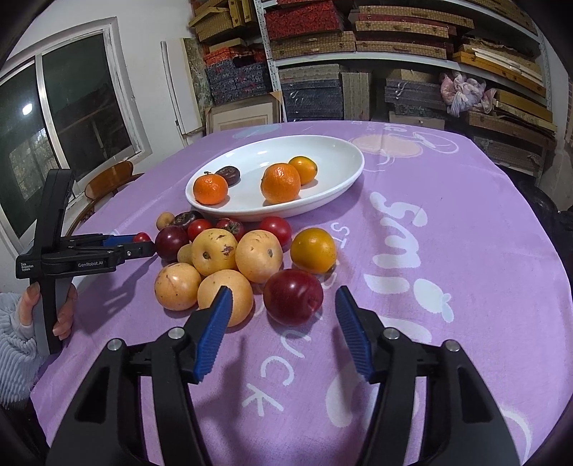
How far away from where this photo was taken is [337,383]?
4.50 inches

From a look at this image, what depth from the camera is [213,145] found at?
61.2 centimetres

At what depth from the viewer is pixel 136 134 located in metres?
1.162

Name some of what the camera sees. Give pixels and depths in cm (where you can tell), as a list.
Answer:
- white oval plate (344, 179)
- dark red plum (294, 298): 13.1 cm

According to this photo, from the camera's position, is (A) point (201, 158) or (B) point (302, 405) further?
(A) point (201, 158)

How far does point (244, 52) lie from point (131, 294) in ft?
6.380

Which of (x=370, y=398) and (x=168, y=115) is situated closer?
(x=370, y=398)

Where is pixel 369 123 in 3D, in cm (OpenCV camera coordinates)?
(26.2, -34.1, 56.8)

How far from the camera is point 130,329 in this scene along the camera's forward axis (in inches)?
6.45

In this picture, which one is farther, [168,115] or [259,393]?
[168,115]

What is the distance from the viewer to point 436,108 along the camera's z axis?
86.2 centimetres

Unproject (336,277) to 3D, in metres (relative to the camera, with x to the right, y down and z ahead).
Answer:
(0.044, 0.034, 0.178)

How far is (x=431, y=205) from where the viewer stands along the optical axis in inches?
9.05

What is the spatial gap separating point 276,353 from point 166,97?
5.623 feet

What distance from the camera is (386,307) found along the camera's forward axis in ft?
0.483

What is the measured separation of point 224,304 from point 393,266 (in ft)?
0.473

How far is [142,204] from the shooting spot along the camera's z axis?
0.383m

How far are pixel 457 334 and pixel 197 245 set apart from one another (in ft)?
0.744
